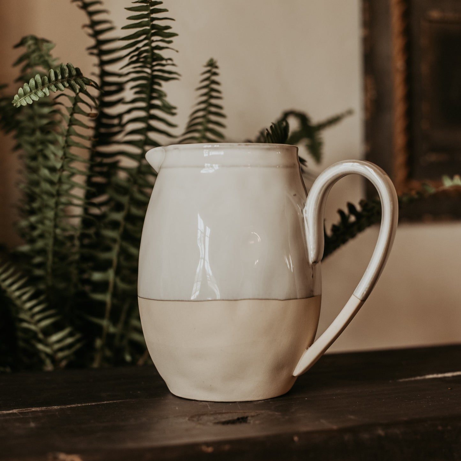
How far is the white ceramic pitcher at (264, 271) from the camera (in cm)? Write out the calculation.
Edges: (139, 255), (389, 255)
Actual size ≈ 23.6 cm
Apparent size = 389 - 139 = 250 px
Focal length ≈ 500 px
Distance from the camera = focal length · actual size / apparent size = 500 · 23.6 / 250 = 47.2 cm
